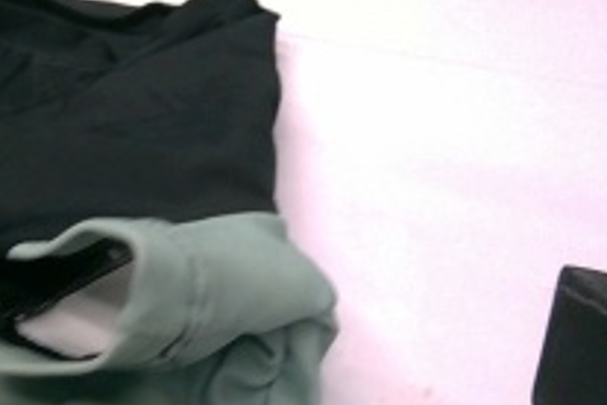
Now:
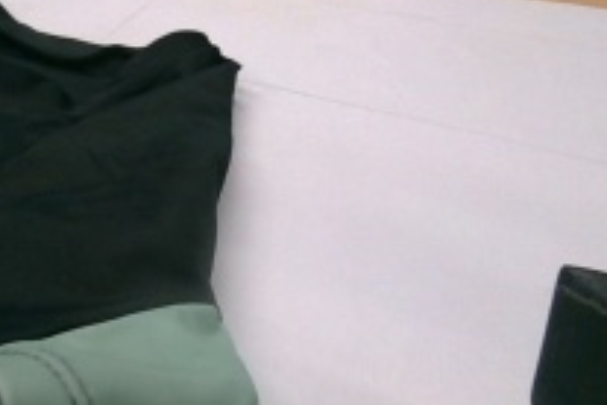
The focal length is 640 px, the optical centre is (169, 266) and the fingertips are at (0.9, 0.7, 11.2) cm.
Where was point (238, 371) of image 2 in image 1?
[316, 268]
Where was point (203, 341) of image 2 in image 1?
[282, 240]
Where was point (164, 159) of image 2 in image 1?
[220, 93]
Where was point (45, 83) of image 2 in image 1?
[90, 39]
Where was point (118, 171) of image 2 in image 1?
[177, 105]
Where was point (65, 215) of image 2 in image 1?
[133, 143]
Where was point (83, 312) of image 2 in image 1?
[167, 214]
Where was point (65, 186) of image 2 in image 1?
[127, 120]
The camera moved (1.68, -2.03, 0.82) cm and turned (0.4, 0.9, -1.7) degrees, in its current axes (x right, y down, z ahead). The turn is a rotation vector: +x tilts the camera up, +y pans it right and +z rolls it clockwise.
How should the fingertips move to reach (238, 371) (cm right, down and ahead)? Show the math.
Match in image 1: (316, 268)
Lens distortion: small
With the camera's turn undone = (316, 268) rotated by (-0.4, -0.9, 1.7) degrees = (305, 277)
Shift in y = 277 - 371 = -94 px
Pixels from centre = 277 - 266 = 11 px
Depth = (focal length * move down - pixels from centre * move ahead) / shift = (640 * (-2.03) - 11 * 0.82) / (-94) = (-1299.2 - 9.02) / (-94) = -1308.22 / (-94) = 13.9 cm
Right of the camera = (x - centre x) * depth / focal length = (238 - 169) * 13.9 / 640 = 1.5 cm
Down from the camera = (y - centre y) * depth / focal length = (371 - 266) * 13.9 / 640 = 2.3 cm
Offset = (right, down, depth) - fingertips = (1.5, 2.3, 13.9) - (0.9, 0.7, 11.2) = (0.6, 1.6, 2.7) cm
Would closing now pinch that exact spot? no
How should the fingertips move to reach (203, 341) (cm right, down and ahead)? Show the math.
Match in image 1: (282, 240)
Lens distortion: small
With the camera's turn undone = (282, 240) rotated by (-0.4, -0.9, 1.7) degrees = (272, 248)
Shift in y = 248 - 341 = -93 px
Pixels from centre = 248 - 266 = -18 px
Depth = (focal length * move down - pixels from centre * move ahead) / shift = (640 * (-2.03) - (-18) * 0.82) / (-93) = (-1299.2 - (-14.76)) / (-93) = -1284.44 / (-93) = 13.8 cm
Right of the camera = (x - centre x) * depth / focal length = (203 - 169) * 13.8 / 640 = 0.7 cm
Down from the camera = (y - centre y) * depth / focal length = (341 - 266) * 13.8 / 640 = 1.6 cm
Offset = (right, down, depth) - fingertips = (0.7, 1.6, 13.8) - (0.9, 0.7, 11.2) = (-0.2, 0.9, 2.6) cm
Would closing now pinch that exact spot? no
